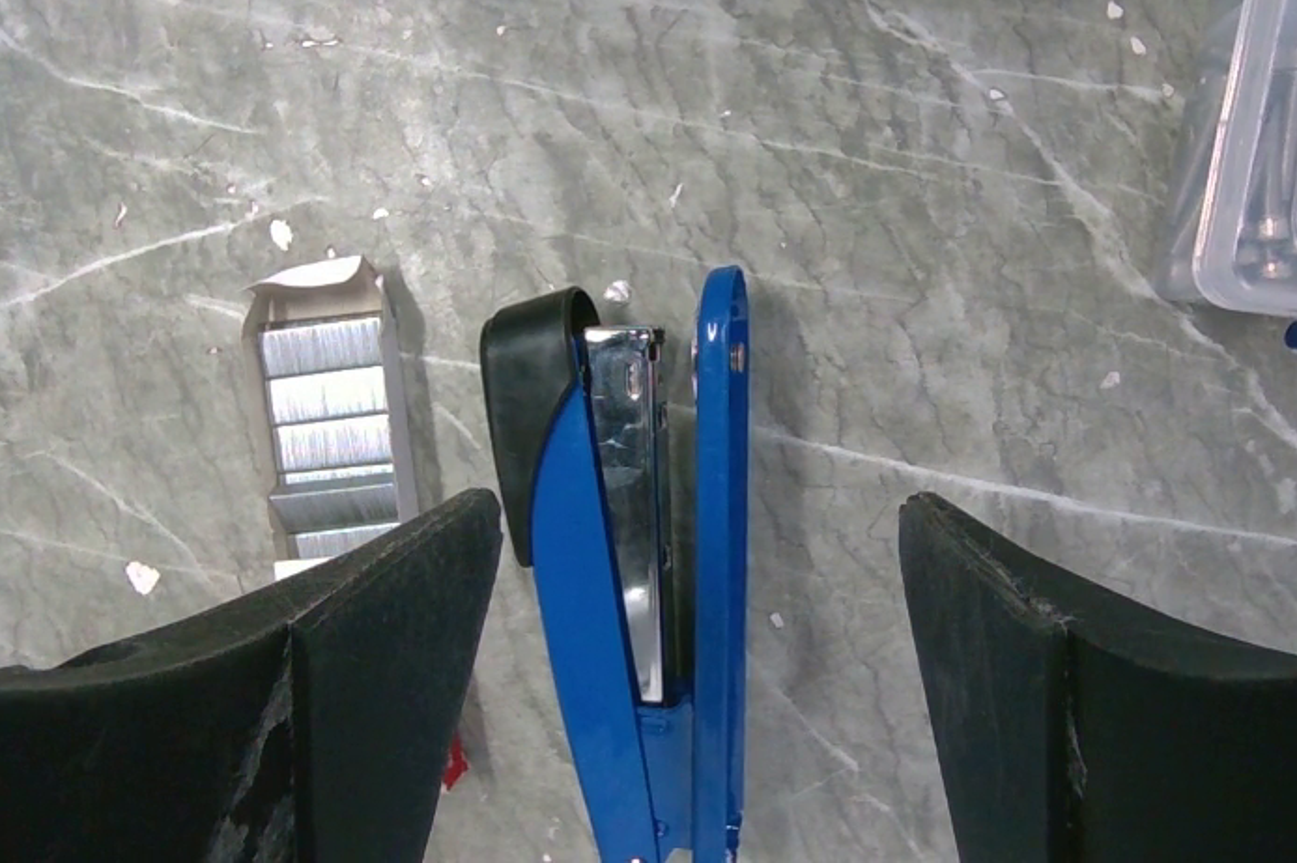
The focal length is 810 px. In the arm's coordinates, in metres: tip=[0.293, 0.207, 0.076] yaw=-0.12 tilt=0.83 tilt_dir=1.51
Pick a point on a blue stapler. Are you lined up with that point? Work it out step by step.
Blue stapler: at (645, 611)
Spot straight below the gripper: (713, 487)
Offset right in the image ~ -0.017 m
Offset up in the image ~ -0.032 m
Image right, in the arm's axes = (cos(yaw), sin(yaw)) = (cos(-0.12), sin(-0.12)) = (0.993, -0.120)
Image up, in the arm's axes = (-sin(yaw), cos(yaw)) = (0.120, 0.993)
Move = offset right * image right + offset up * image up = -0.017 * (0.993, -0.120) + (-0.032) * (0.120, 0.993) = (-0.021, -0.030) m
Target = tip + move = (0.293, 0.207) + (-0.021, -0.030) = (0.272, 0.177) m
Distance to move = sqrt((-0.021)**2 + (-0.030)**2) = 0.037 m
Lined up (within 0.02 m)? 0.037 >= 0.02, so no
